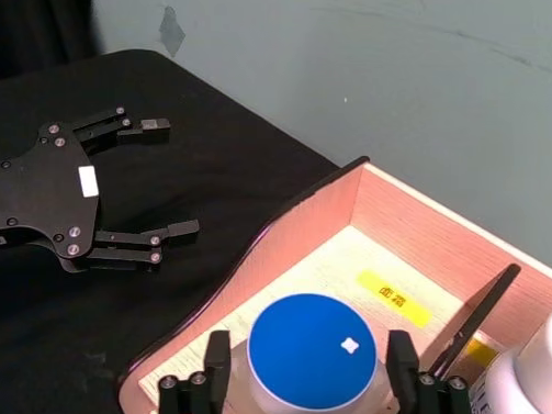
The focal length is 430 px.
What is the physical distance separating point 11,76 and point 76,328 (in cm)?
72.3

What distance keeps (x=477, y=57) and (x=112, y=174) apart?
0.372 metres

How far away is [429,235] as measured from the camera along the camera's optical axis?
260mm

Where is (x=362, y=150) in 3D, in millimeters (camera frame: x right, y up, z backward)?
(96, 62, -476)

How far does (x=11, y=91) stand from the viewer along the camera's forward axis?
0.589 metres

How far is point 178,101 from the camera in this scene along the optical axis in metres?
0.592

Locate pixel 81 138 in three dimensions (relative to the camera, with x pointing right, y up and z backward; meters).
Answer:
(-0.118, 0.041, -0.265)

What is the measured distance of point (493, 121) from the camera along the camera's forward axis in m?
0.351

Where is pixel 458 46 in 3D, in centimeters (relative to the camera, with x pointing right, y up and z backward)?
(14.9, 13.1, -34.6)

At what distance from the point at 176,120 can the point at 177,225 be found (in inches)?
13.17

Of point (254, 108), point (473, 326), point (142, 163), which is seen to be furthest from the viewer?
point (254, 108)

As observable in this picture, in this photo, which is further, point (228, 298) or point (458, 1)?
point (458, 1)

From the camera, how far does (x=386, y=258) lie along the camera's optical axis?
0.287 m

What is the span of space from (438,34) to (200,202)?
0.269 meters

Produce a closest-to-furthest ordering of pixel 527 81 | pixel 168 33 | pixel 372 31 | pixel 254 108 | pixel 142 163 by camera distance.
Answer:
pixel 527 81
pixel 372 31
pixel 142 163
pixel 254 108
pixel 168 33

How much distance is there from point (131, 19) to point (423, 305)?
0.684 metres

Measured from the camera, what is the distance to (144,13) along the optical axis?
0.690 meters

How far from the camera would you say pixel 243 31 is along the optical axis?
53.5 cm

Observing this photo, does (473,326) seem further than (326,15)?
No

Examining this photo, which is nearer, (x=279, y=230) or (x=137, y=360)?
(x=137, y=360)

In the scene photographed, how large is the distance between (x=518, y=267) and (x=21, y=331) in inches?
13.43

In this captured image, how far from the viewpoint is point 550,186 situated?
340 mm

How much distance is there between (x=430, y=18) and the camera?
35.3 centimetres
